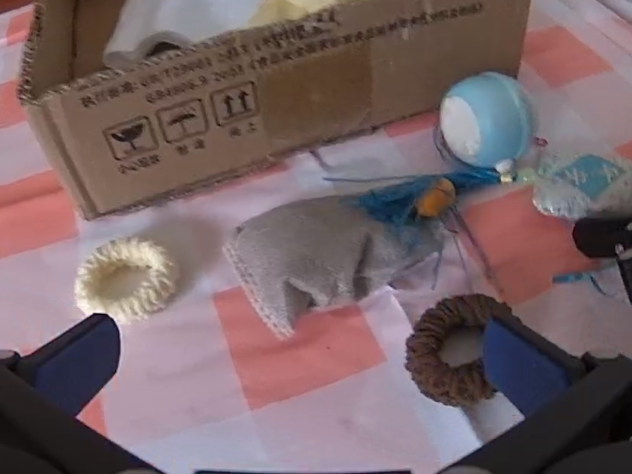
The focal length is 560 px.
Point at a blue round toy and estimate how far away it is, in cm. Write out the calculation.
Location: (485, 118)
Opposite edges: (461, 81), (513, 161)
Size in the image = √((513 − 461)² + (161 − 81)²) = 95 px
True size ≈ 4.5 cm
Depth = focal length × true size / size in the image = 560 × 4.5 / 95 = 26.5 cm
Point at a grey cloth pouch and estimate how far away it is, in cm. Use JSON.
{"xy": [314, 253], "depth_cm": 20.9}
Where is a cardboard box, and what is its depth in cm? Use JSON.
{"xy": [160, 128], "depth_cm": 24.0}
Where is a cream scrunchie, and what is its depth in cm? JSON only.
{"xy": [98, 280], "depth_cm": 23.4}
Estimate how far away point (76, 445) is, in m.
0.067
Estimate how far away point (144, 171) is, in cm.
25.4
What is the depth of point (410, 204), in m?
0.229
